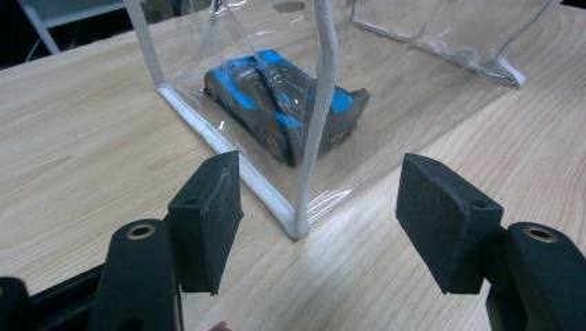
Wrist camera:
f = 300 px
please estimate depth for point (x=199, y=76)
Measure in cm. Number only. 29.0
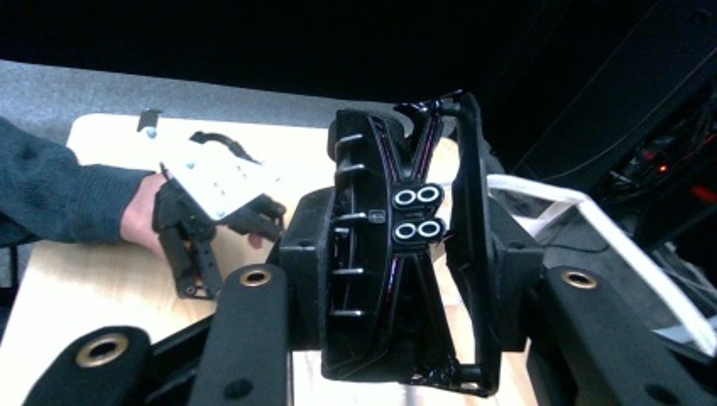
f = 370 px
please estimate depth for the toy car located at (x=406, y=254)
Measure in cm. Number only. 8.2
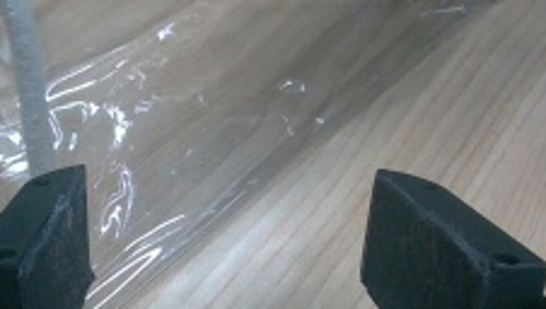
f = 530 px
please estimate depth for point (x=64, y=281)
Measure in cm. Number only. 8.2
